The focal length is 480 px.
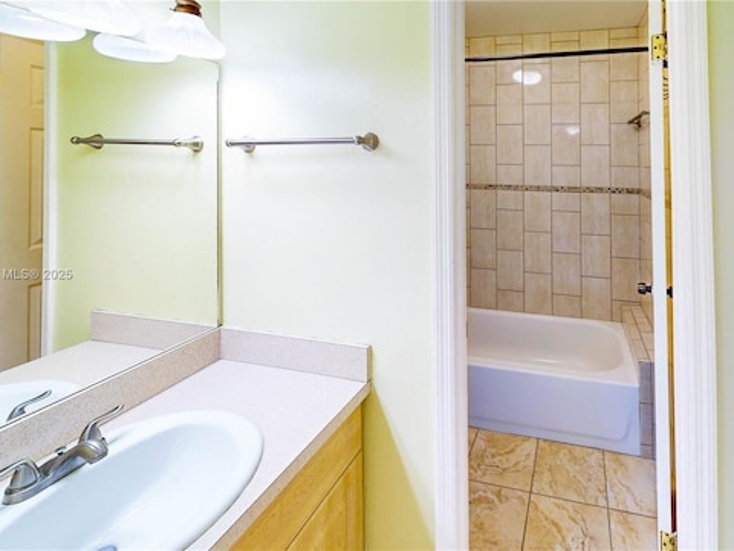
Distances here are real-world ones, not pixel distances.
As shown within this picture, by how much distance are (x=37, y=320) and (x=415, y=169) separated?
995mm

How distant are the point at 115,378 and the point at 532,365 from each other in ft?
8.23

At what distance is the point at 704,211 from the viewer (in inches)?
45.7

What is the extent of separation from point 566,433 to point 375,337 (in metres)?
1.71

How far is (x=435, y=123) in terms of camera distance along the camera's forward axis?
1292 millimetres

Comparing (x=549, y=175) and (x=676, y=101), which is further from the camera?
(x=549, y=175)

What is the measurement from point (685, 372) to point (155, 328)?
1.46 m

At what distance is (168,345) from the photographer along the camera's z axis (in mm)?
1431

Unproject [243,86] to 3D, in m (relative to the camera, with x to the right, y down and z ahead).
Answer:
(-0.39, -0.60, 1.52)

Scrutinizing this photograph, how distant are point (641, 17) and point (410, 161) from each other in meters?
2.62

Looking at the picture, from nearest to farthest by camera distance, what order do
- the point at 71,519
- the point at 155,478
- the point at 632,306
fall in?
the point at 71,519, the point at 155,478, the point at 632,306

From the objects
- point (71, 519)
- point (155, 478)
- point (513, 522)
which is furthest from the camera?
point (513, 522)

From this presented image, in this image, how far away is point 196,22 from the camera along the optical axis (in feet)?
4.59

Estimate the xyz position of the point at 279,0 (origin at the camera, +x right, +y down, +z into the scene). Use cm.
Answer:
(-27, -83, 146)

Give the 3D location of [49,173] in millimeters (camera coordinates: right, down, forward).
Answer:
(-729, -233, 1098)

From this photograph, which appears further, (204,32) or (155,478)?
(204,32)

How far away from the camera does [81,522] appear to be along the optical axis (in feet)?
2.99

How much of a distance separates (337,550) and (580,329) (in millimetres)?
2646

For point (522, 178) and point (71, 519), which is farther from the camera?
point (522, 178)

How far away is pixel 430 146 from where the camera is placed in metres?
1.31

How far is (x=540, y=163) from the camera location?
3.49 metres

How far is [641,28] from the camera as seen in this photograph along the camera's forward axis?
10.2 feet

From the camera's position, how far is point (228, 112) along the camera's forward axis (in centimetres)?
154
